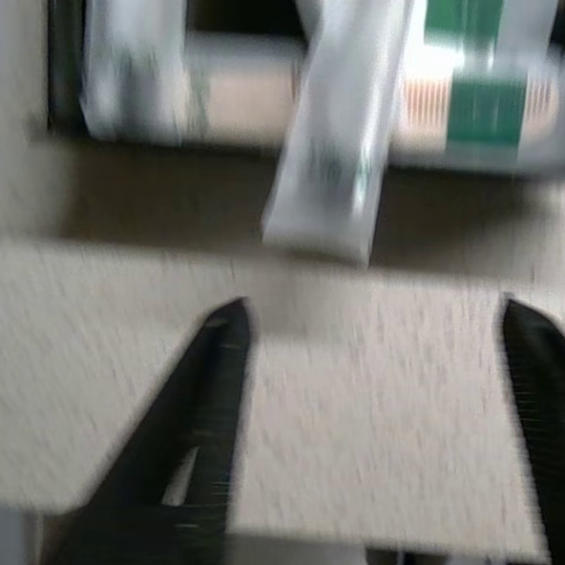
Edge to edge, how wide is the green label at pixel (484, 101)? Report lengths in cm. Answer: 3 centimeters.
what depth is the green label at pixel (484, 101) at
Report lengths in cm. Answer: 24 centimeters.
